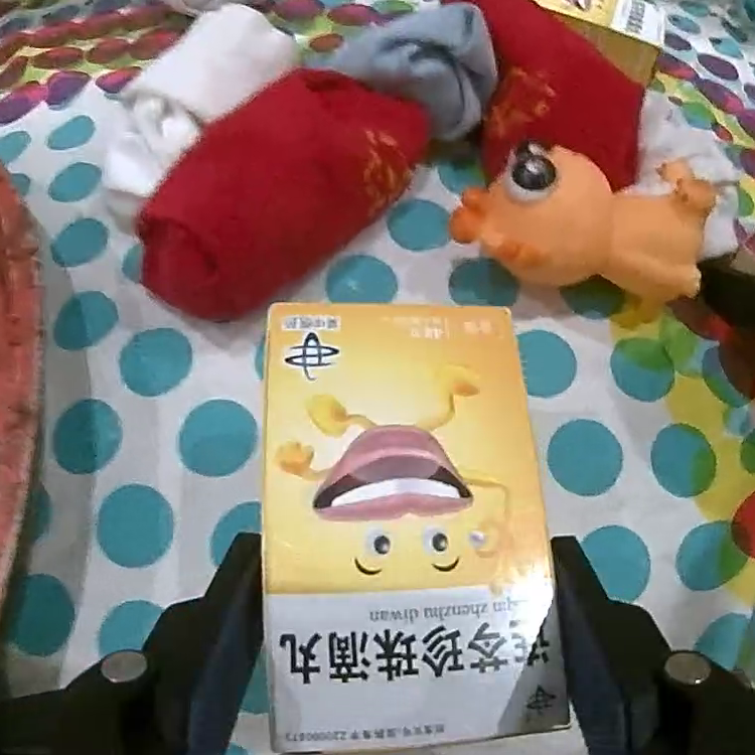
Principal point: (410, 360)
Question: With the camera at the origin and axes x right, y up, z forward, what are the coordinates of the orange toy in mm?
Answer: (43, 46, 172)

